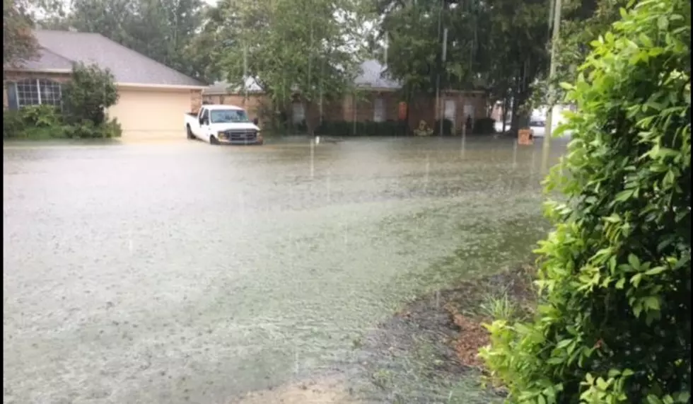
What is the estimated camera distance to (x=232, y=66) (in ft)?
90.3

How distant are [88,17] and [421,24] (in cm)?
3477

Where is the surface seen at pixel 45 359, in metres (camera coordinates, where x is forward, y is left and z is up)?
(3.98, 2.07, -1.08)

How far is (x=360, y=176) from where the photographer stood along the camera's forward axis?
1400 cm

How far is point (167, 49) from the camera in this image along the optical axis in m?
49.4

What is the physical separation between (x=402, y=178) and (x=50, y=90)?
20195mm

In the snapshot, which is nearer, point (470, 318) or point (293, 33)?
point (470, 318)

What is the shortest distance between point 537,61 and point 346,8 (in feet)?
34.3

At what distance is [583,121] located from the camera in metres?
2.09

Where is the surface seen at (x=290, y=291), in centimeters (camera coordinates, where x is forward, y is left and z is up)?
(547, 52, -85)

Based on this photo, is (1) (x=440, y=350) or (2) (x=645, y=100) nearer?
(2) (x=645, y=100)

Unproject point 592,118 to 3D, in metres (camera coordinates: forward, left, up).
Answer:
(2.04, -0.87, 0.29)

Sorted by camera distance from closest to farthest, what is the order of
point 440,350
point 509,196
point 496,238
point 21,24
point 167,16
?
point 440,350 < point 496,238 < point 509,196 < point 21,24 < point 167,16

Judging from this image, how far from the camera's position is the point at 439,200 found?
10.7m

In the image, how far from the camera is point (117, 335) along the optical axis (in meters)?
4.42

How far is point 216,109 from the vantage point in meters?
24.5

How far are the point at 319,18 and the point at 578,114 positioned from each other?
2566cm

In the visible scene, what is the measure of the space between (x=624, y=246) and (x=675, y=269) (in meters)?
0.16

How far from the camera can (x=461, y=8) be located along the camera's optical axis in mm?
29422

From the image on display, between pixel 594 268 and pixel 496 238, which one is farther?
pixel 496 238

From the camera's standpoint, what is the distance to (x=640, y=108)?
72.9 inches

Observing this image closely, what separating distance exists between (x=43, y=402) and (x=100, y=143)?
21234 millimetres

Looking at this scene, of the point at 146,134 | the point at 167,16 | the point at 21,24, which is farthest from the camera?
the point at 167,16
